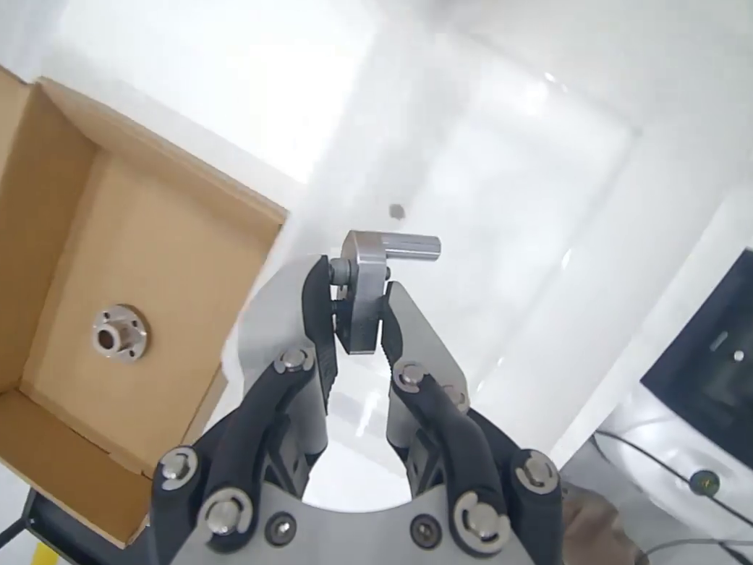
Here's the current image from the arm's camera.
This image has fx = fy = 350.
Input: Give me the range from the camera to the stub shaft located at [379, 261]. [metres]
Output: 0.126 m
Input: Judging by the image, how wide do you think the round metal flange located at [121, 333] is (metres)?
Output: 0.053 m
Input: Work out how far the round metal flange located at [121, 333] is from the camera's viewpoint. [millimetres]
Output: 311 mm
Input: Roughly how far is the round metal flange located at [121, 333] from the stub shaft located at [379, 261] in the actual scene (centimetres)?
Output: 28.6 cm
